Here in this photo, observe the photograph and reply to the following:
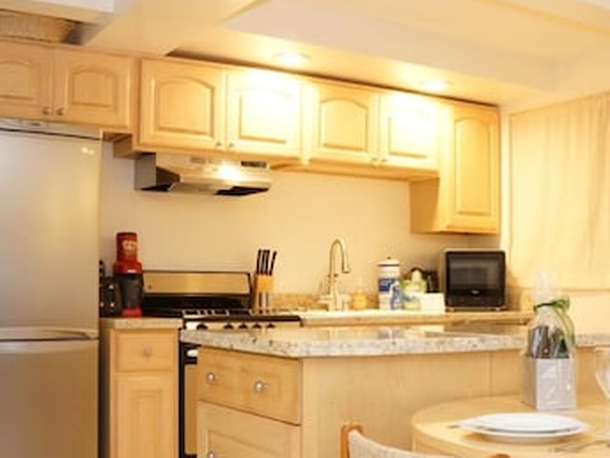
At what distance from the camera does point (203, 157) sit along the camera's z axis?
14.5ft

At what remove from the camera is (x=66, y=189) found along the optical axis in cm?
382

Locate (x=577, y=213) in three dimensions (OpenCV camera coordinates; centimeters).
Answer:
(158, -9, 494)

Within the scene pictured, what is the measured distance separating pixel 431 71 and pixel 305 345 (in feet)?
9.32

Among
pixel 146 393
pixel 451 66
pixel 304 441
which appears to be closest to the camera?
pixel 304 441

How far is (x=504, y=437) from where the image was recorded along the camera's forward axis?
168 centimetres

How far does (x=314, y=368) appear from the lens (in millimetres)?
2216

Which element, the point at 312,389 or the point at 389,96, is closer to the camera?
the point at 312,389

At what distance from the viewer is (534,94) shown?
5.23 metres

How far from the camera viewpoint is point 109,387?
3.93 metres

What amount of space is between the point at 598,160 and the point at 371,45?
4.84ft

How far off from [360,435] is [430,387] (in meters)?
0.84

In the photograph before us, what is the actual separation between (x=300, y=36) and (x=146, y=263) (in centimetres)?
144

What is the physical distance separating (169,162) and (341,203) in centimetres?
132

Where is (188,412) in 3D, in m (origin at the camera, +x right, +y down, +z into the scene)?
(-0.53, 0.85, 4.04)

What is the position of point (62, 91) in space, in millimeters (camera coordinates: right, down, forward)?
(-1081, -615, 4066)

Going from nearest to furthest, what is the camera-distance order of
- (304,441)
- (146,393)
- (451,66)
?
1. (304,441)
2. (146,393)
3. (451,66)

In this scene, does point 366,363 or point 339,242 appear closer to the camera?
point 366,363

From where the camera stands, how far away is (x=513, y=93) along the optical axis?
5.20 m

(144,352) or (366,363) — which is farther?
(144,352)

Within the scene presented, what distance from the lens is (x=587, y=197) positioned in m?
4.88

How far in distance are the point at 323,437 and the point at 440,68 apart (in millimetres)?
2890

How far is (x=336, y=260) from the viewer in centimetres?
524
